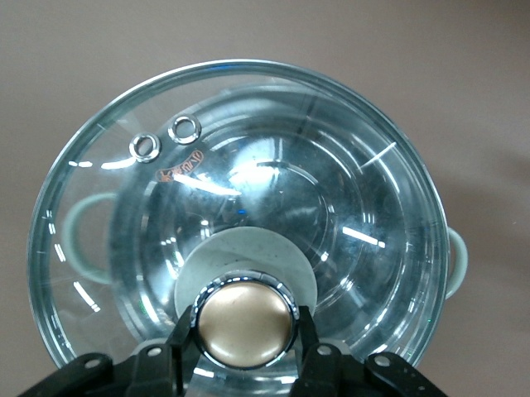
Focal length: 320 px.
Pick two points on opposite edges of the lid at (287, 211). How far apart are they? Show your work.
Real span ≈ 24.7 cm
Edge pixels: (34, 213), (442, 210)
Span in pixels = √((442 − 34)² + (213 − 210)²) = 408 px
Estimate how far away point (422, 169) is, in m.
0.208
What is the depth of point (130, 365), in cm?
11.3
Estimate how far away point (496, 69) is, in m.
0.351
